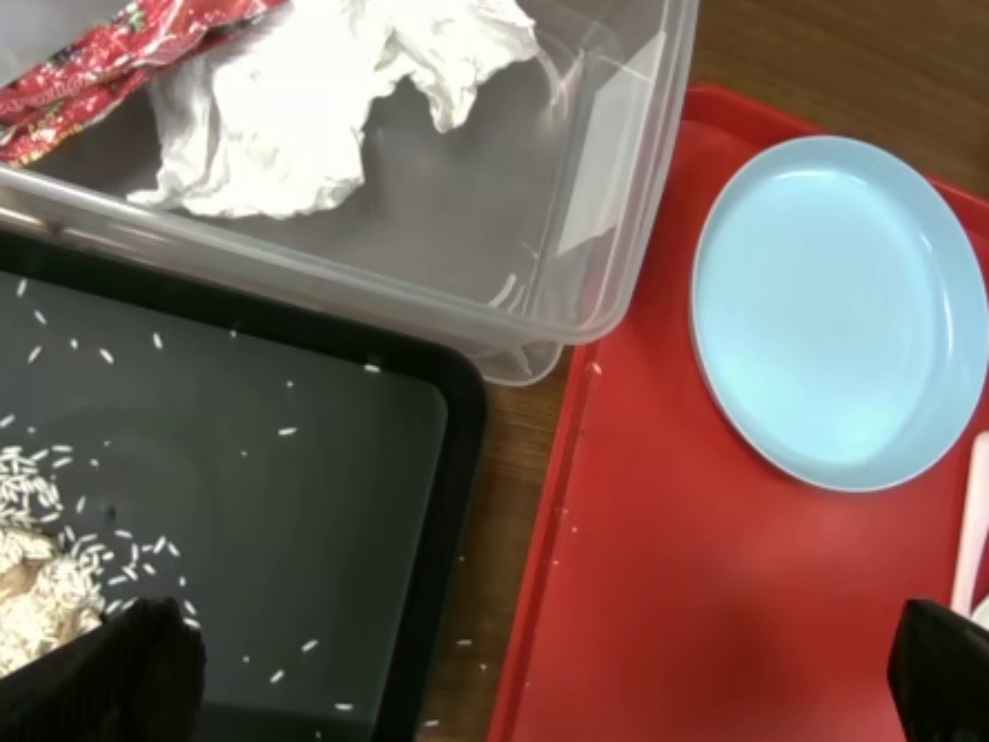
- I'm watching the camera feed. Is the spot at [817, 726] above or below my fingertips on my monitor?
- below
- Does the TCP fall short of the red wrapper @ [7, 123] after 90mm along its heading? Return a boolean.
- true
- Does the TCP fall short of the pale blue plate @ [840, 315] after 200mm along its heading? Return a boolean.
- true
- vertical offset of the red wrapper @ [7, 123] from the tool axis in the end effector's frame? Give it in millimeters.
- 41mm up
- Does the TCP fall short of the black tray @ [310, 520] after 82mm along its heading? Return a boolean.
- true
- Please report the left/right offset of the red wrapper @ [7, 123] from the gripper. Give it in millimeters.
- 199mm left
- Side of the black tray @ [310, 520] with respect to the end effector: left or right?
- left
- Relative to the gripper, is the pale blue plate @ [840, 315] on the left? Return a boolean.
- false
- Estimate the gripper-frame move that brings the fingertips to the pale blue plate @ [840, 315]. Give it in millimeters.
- 158mm right / 68mm down / 296mm forward
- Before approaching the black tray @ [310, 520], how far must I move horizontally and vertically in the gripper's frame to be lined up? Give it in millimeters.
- 99mm left / 113mm down
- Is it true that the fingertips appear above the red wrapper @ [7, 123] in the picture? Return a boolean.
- false
